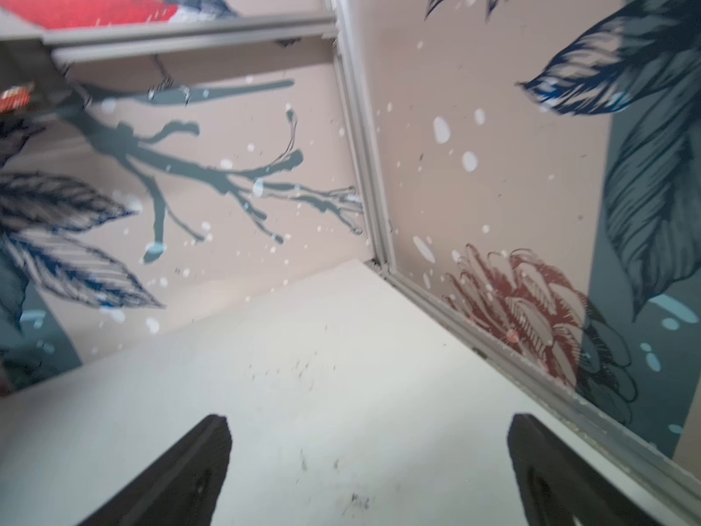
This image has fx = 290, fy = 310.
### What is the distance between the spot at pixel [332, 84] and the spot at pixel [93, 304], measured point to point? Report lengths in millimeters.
roughly 572 mm

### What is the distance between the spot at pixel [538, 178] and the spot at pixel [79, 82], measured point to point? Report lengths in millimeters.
roughly 645 mm

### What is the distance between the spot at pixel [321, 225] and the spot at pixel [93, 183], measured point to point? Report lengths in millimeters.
roughly 387 mm

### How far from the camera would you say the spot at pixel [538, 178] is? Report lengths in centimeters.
roughly 31.5 cm

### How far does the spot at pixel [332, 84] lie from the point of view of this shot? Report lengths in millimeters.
roughly 562 mm

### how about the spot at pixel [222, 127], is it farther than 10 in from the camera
yes

